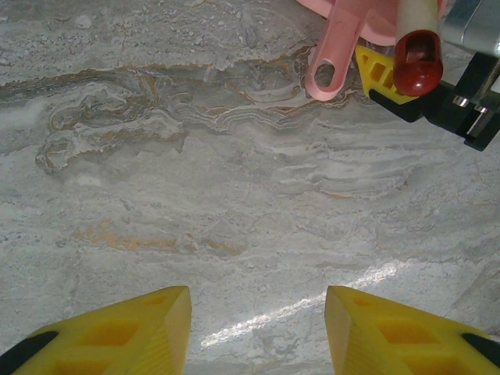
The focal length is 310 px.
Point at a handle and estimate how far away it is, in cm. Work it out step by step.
Position in the image: (336, 47)
Opposite edges: (319, 43), (352, 55)
Apparent size = √((352 − 319)² + (55 − 43)²) = 35 px
Physical size ≈ 2.5 cm
Distance = focal length × physical size ÷ apparent size = 310 × 2.5 ÷ 35 = 22.1 cm
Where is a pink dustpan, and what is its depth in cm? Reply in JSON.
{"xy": [370, 19], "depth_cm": 22.9}
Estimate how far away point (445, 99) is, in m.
0.17
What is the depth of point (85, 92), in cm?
22.0
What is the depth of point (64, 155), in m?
0.22
